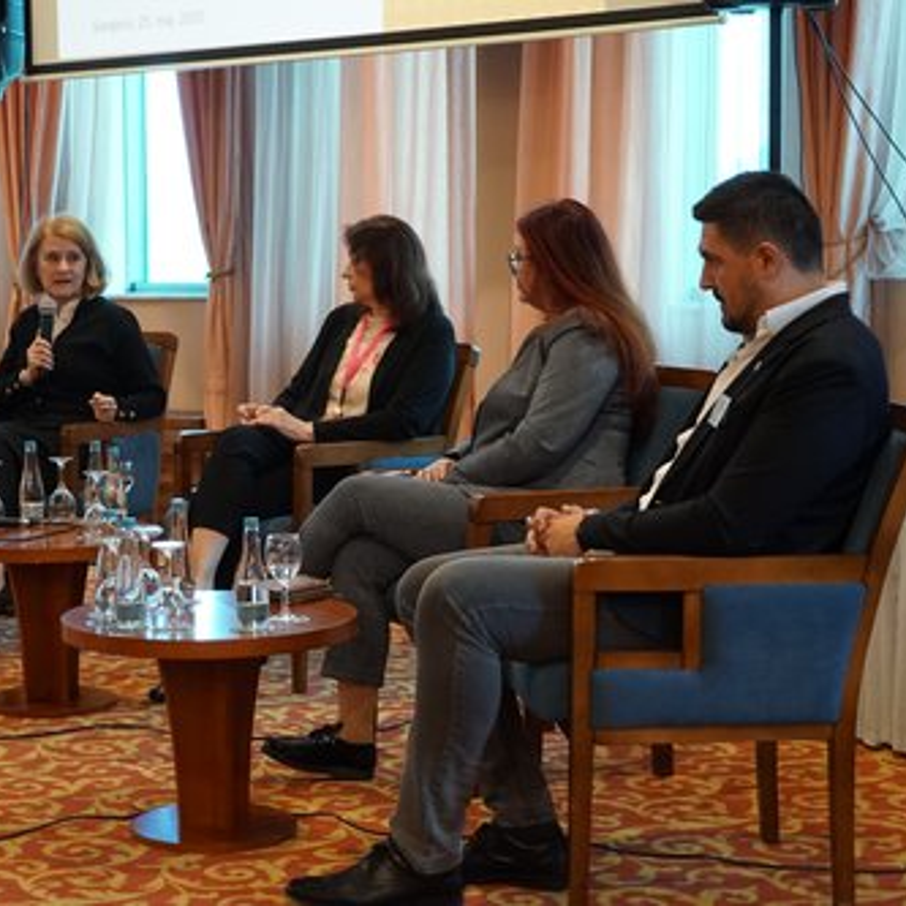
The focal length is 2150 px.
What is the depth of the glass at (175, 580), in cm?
422.0
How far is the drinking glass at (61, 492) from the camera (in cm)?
585.1
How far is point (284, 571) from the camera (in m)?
4.251
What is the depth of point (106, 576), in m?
4.312
